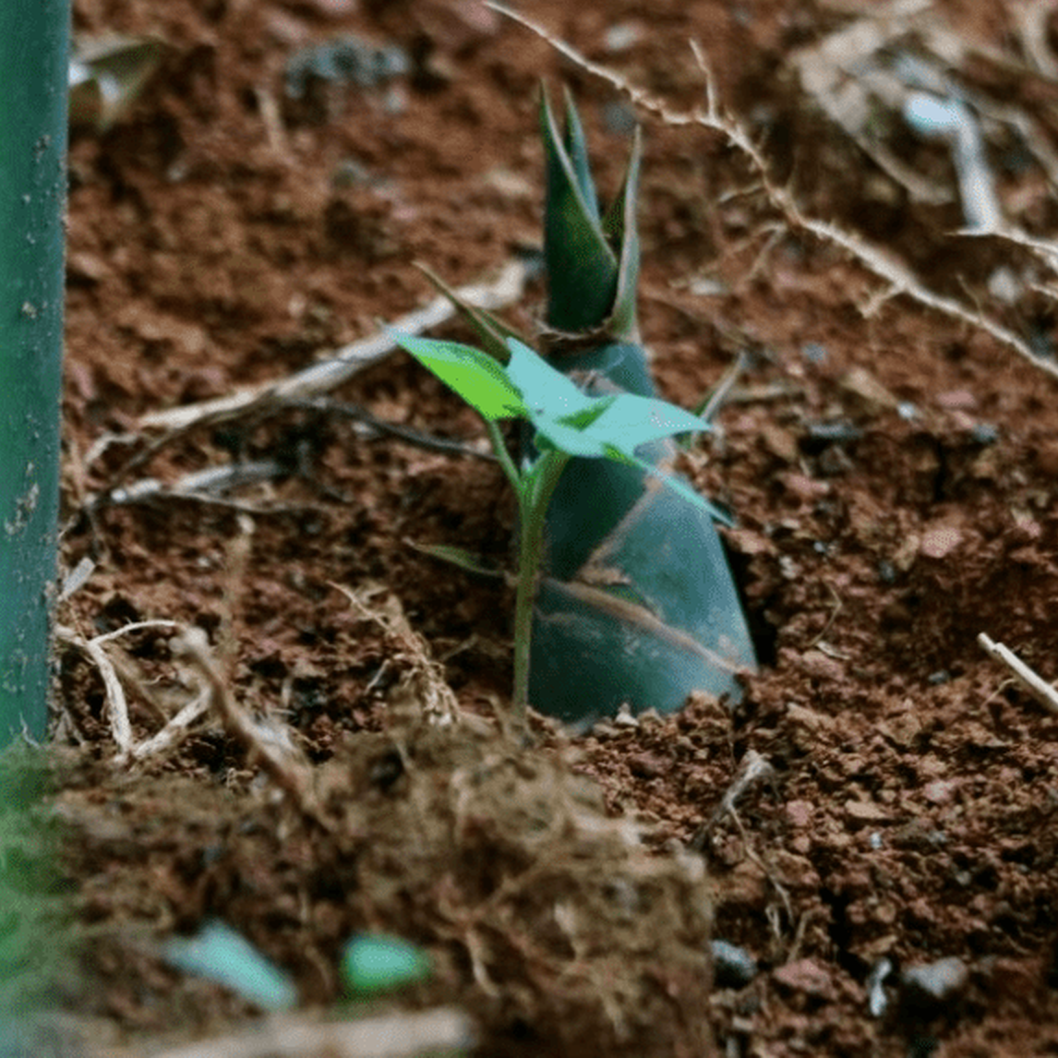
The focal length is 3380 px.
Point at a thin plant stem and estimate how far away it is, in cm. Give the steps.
Position in the image: (530, 560)
Opposite edges: (516, 711), (543, 453)
Apparent span = √((543 − 516)² + (711 − 453)²) = 259 px
Physical span ≈ 7.6 cm
Distance from the camera = focal length × physical span ÷ apparent span = 3380 × 7.6 ÷ 259 = 99.2 cm
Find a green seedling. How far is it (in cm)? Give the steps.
Position in the image: (597, 477)
Opposite edges: (543, 100), (639, 709)
Apparent span = √((639 − 543)² + (709 − 100)²) = 617 px
Physical span ≈ 19.5 cm
Distance from the camera = focal length × physical span ÷ apparent span = 3380 × 19.5 ÷ 617 = 106.8 cm
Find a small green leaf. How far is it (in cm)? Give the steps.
Position in the image: (231, 966)
Opposite edges: (174, 938), (298, 1001)
Apparent span = √((298 − 174)² + (1001 − 938)²) = 139 px
Physical span ≈ 3.5 cm
Distance from the camera = focal length × physical span ÷ apparent span = 3380 × 3.5 ÷ 139 = 85.1 cm
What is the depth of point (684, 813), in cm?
102.5
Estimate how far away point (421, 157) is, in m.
1.352
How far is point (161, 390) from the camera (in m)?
1.211
